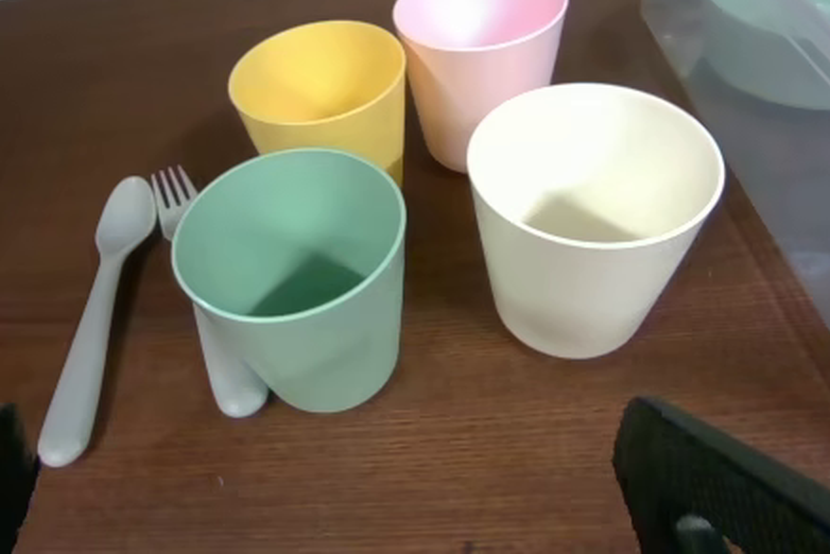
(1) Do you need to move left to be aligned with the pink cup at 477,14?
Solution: No
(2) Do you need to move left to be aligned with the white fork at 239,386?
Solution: Yes
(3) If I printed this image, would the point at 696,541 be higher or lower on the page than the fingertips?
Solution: In the image, the point at 696,541 appears lower than the fingertips.
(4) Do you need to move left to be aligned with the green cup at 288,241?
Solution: Yes
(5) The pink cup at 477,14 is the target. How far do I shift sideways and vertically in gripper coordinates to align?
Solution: The alignment correction needed for the pink cup at 477,14 in the gripper's frame is 0.074 meters right and 0.027 meters up.
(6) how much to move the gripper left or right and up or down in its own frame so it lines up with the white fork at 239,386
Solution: Aligning the claw with the white fork at 239,386 in the gripper frame takes 0.037 meters left and 0.102 meters down.
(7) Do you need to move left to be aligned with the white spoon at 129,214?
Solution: Yes
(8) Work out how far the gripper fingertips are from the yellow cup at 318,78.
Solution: It measures 0.227 meters.
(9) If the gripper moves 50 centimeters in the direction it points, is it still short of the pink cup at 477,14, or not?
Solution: No
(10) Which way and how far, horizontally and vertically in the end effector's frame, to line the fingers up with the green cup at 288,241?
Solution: In gripper coordinates, pointing the fingers straight at the green cup at 288,241 calls for a shift of 0.017 meters left and 0.048 meters down.
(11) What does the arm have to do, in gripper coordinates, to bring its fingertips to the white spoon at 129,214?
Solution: It's 0.109 meters left, 0.074 meters down and 0.227 meters forward in the gripper's frame.
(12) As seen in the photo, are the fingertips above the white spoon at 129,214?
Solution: No.
